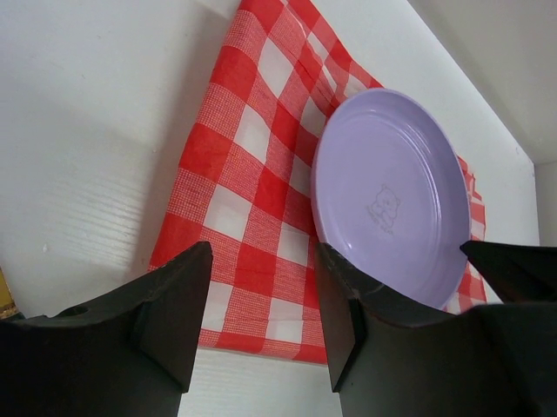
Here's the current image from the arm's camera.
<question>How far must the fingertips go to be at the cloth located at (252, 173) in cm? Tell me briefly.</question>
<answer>Roughly 8.6 cm.</answer>
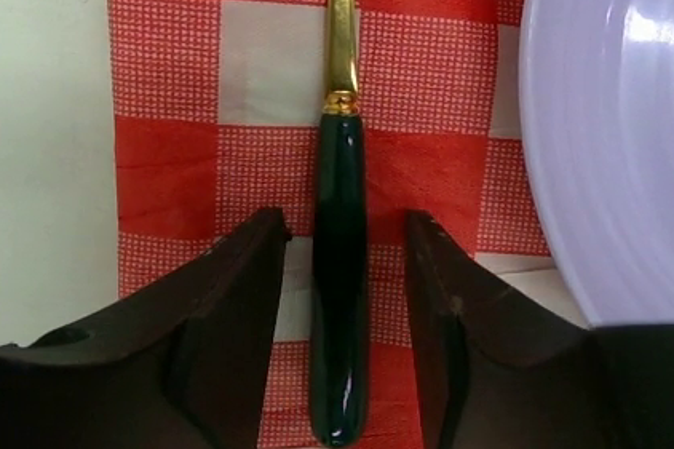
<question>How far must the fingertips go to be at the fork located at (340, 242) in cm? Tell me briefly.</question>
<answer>Roughly 1.0 cm.</answer>
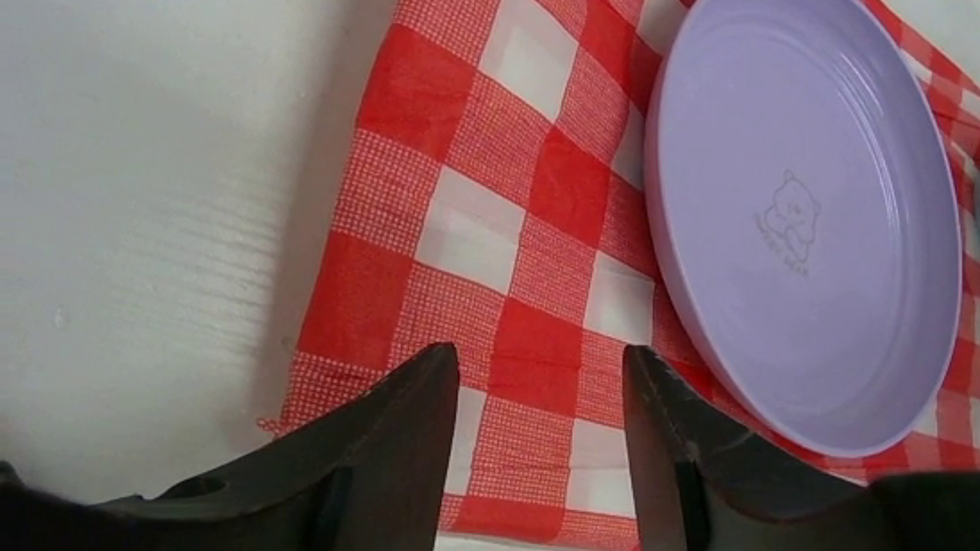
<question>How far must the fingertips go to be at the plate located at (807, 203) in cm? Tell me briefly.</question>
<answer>Roughly 19.6 cm.</answer>
